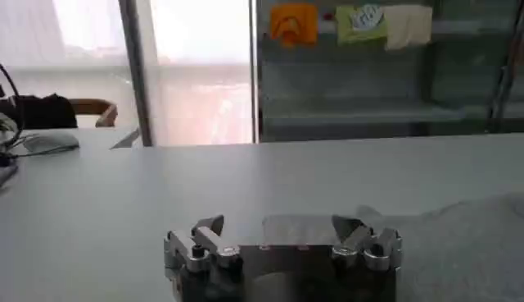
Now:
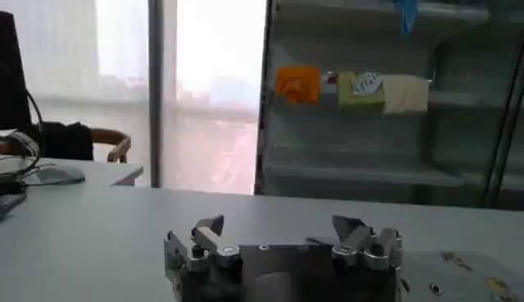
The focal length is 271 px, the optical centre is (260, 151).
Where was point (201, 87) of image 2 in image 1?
[183, 41]
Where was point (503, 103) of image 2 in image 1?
[510, 28]
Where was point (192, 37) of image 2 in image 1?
out of view
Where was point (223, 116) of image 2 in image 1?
[211, 72]
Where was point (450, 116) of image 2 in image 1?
[450, 49]
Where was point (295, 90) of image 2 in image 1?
[290, 31]
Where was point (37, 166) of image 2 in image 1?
[22, 137]
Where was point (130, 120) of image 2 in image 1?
[110, 86]
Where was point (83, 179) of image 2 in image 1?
[76, 145]
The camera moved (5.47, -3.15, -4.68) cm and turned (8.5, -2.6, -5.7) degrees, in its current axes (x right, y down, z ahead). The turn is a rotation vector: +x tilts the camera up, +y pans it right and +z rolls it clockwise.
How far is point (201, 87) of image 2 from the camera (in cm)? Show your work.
In image 1: (183, 41)
Lens distortion: small
With the camera's turn undone = (183, 41) rotated by (-8.5, 2.6, 5.7) degrees = (208, 80)
Shift in x = 208 - 201 = 7 px, too small to triangulate
Depth ≈ 172.3 cm
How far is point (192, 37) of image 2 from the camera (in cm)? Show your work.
In image 1: out of view, so can't triangulate
Depth ≈ 166.5 cm
